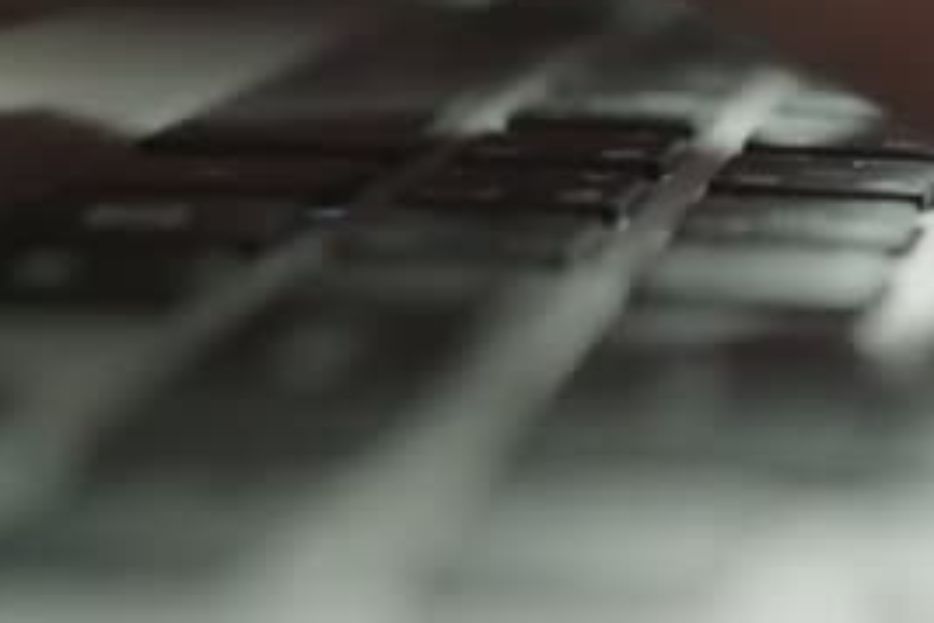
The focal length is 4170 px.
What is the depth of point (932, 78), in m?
0.207
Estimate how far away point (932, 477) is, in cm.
17.2
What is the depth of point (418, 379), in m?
0.178
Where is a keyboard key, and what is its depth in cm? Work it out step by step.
Position in the image: (718, 400)
Endpoints: (536, 425), (886, 390)
Span in the image = √((886 − 536)² + (425 − 390)²) = 352 px
Physical span ≈ 1.5 cm
Distance from the camera = focal length × physical span ÷ span in the image = 4170 × 1.5 ÷ 352 = 17.8 cm
